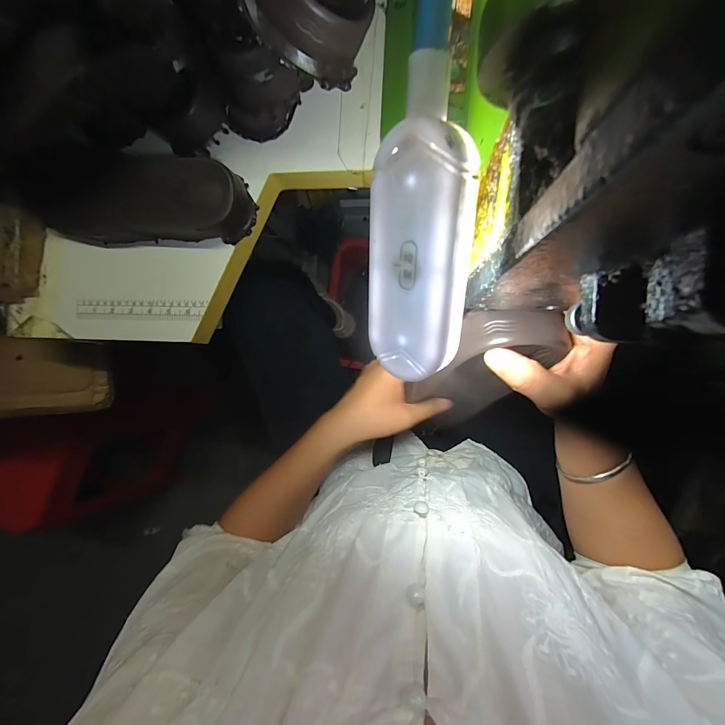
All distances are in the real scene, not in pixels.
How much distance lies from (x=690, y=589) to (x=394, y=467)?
0.256 metres

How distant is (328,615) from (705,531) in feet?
2.593

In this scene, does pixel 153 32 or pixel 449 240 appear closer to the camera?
pixel 449 240

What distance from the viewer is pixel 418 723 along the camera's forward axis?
166mm

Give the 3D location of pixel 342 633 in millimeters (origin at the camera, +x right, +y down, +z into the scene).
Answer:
(-12, 163, 199)

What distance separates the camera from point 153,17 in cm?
25.8

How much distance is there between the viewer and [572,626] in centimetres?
19.8

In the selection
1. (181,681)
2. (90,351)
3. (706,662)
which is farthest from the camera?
(90,351)

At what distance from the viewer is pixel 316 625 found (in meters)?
0.201

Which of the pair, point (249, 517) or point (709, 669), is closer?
point (709, 669)

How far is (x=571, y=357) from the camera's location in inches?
8.72

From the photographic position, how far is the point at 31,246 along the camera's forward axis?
42.1 cm

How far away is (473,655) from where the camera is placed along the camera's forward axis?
19.0 centimetres

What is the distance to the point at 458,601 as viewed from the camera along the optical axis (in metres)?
0.211

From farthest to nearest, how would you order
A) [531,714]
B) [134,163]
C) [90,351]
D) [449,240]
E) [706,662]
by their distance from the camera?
[90,351], [134,163], [706,662], [531,714], [449,240]

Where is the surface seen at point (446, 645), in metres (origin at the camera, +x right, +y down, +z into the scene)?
(0.050, 0.167, 0.195)

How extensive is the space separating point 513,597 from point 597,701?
0.054m

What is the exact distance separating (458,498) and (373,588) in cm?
10.3

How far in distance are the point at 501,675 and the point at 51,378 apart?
65.0 cm

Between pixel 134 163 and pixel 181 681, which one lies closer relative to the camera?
pixel 181 681

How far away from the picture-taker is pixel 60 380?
0.503m

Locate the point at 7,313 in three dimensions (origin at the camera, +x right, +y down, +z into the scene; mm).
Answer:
(-454, -62, 422)

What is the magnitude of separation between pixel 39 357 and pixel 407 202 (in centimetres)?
62.6
